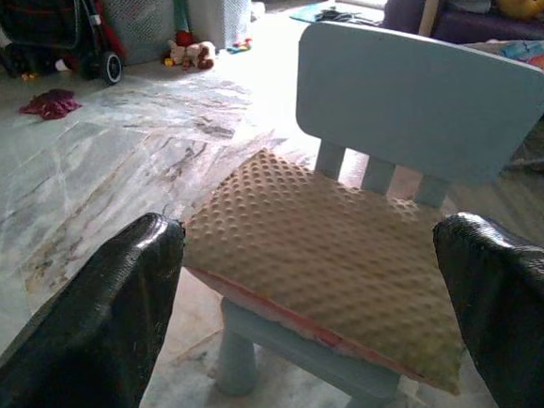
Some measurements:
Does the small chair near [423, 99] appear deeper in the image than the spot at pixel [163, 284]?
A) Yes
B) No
A) Yes
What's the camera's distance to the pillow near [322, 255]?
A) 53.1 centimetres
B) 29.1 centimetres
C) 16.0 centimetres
A) 53.1 centimetres
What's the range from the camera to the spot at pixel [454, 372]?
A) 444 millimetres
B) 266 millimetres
A) 444 millimetres
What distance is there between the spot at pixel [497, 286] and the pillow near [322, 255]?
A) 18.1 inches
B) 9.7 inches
A) 18.1 inches
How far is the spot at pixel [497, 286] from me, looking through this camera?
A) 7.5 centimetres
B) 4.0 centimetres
A) 7.5 centimetres
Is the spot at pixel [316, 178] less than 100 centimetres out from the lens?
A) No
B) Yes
B) Yes
